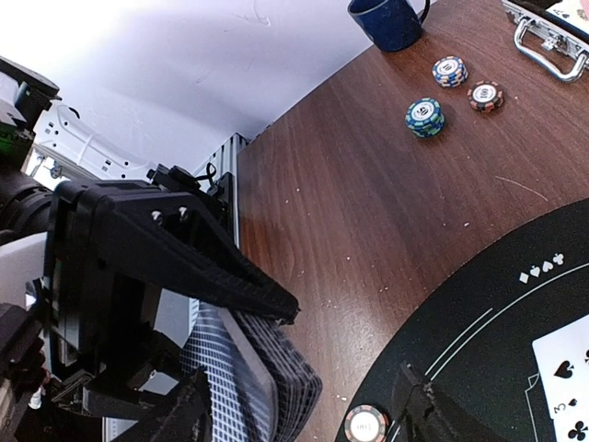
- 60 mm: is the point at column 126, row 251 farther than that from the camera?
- yes
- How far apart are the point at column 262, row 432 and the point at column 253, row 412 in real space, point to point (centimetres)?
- about 0.8 cm
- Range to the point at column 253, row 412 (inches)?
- about 3.4 in
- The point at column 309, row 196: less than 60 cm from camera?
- yes
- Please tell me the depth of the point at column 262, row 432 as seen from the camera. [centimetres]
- about 8.3 cm
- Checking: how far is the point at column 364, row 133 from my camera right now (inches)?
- about 15.2 in
